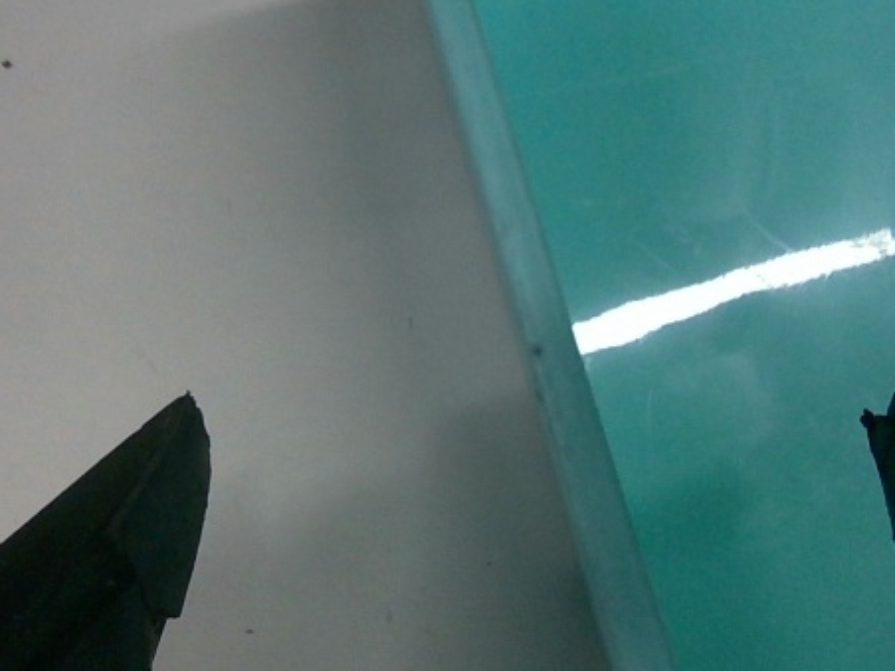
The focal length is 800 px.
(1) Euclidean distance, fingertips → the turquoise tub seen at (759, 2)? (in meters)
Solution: 0.13
